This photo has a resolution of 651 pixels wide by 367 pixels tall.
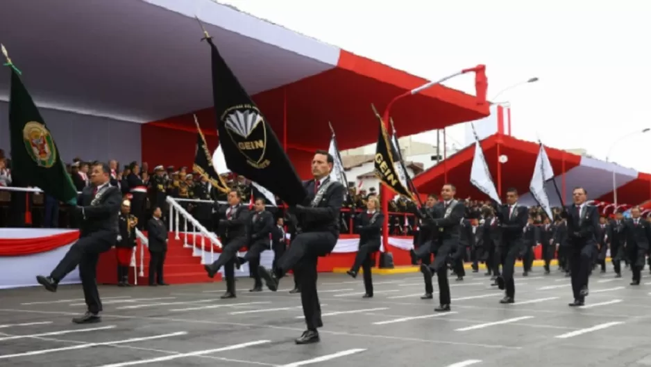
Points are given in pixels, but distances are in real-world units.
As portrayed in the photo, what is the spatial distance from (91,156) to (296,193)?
21364 mm

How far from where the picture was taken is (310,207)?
755 centimetres

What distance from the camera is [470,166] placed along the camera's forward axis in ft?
134

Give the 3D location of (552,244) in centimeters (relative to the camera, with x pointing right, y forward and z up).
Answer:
(822, 2689, -220)

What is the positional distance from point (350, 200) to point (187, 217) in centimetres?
683

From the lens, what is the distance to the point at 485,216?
80.0ft

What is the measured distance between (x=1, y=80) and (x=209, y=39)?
17023 mm

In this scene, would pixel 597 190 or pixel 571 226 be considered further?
pixel 597 190

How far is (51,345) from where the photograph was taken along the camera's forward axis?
747 cm

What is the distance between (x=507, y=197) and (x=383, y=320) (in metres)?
5.50

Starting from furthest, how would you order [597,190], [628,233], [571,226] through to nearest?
[597,190] → [628,233] → [571,226]

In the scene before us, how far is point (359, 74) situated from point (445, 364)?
16894 mm

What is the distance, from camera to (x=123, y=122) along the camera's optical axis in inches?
1122

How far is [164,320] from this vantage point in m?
9.73

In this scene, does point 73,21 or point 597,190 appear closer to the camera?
point 73,21

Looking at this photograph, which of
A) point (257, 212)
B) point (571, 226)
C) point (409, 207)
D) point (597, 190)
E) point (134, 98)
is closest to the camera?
point (571, 226)

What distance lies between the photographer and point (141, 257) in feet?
59.2

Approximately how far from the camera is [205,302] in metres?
12.7

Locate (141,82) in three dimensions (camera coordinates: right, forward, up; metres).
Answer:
(-5.76, 23.34, 3.17)

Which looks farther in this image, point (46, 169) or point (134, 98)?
point (134, 98)

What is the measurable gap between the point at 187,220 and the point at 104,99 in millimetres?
7090

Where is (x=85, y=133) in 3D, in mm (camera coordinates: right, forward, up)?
(-8710, 26922, 1822)

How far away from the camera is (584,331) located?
29.1 ft
